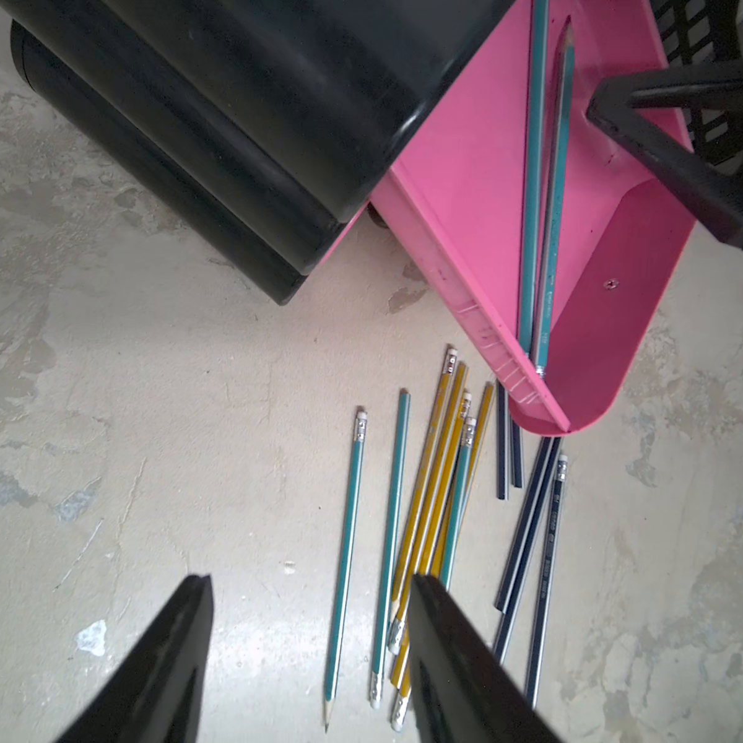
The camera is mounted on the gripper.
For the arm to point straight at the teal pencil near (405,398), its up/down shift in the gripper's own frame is 6.5 cm down.
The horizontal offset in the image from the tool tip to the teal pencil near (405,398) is 6.1 cm to the right.
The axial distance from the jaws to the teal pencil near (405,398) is 18.8 cm.
